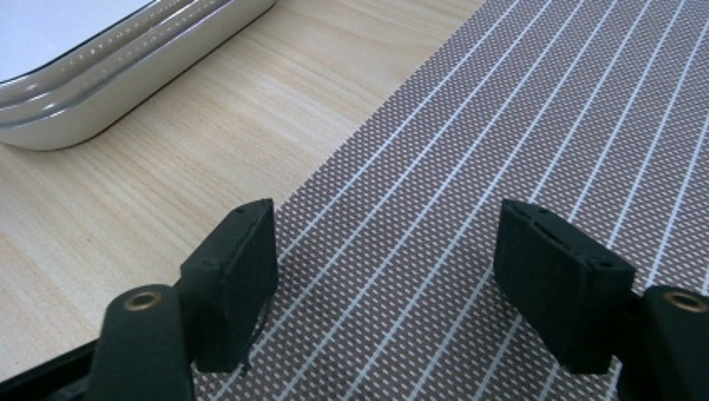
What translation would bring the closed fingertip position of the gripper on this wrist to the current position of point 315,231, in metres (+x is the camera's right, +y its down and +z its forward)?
(-0.021, 0.003, 0.001)

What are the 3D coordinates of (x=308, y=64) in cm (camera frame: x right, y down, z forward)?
(-1.9, -5.8, 15.5)

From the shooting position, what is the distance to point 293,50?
15.9 cm

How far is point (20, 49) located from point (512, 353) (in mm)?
221

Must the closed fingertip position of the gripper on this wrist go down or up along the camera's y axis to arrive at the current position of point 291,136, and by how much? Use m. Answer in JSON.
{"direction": "up", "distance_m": 0.030}

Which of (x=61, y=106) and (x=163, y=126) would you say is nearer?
(x=61, y=106)

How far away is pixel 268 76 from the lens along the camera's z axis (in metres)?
0.151

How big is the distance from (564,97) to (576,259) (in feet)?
0.337

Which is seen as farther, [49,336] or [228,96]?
[228,96]

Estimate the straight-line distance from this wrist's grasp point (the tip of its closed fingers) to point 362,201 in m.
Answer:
0.011

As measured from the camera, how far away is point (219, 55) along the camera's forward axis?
15.8cm

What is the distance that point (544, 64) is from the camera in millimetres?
153

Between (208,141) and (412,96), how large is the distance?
8.0 cm

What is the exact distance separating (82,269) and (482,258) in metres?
0.120

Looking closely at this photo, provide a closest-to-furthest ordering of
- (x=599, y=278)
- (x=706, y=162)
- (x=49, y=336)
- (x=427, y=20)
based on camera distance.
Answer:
(x=599, y=278) → (x=49, y=336) → (x=706, y=162) → (x=427, y=20)

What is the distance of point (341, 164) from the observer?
0.127 m

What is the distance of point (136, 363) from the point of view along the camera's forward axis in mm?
48

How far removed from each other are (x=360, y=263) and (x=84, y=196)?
96 millimetres

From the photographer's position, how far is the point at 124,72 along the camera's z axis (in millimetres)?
126

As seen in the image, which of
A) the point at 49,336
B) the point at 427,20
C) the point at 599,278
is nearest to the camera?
the point at 599,278

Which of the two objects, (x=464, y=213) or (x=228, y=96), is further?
(x=228, y=96)

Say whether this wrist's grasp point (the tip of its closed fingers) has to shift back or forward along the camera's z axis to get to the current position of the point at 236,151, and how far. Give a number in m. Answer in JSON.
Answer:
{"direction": "forward", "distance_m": 0.018}

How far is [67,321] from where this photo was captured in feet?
0.329

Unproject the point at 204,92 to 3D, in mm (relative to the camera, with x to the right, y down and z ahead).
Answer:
(-60, -43, 146)

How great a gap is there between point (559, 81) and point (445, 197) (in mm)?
77

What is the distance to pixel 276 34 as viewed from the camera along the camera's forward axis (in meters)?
0.166

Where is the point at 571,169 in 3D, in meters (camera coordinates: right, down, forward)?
(0.075, -0.011, 0.125)
